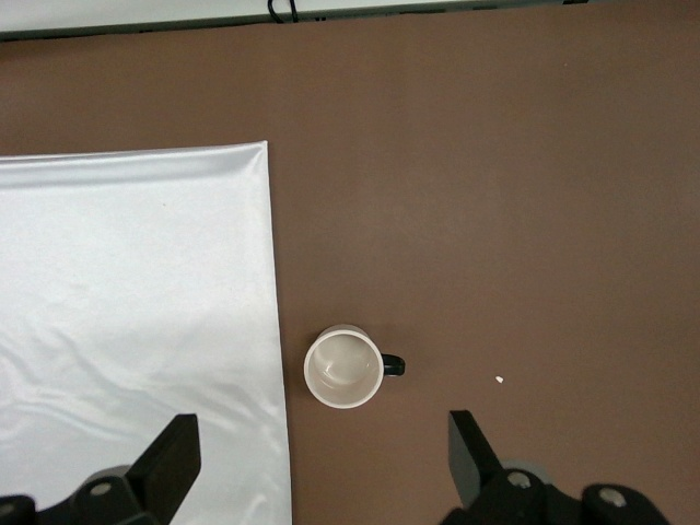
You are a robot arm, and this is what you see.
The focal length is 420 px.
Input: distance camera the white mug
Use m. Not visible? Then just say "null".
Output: 0.59 m, roughly.
